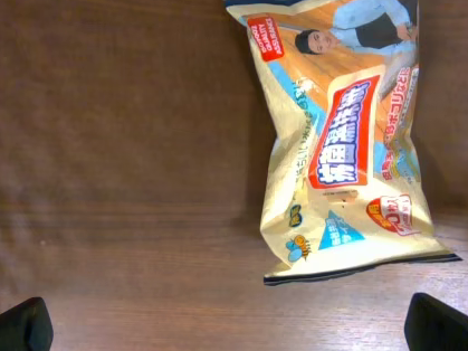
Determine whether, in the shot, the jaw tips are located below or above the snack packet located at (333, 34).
below
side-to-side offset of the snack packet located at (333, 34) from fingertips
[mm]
right by 64 millimetres
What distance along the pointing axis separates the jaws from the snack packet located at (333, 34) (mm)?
173 millimetres
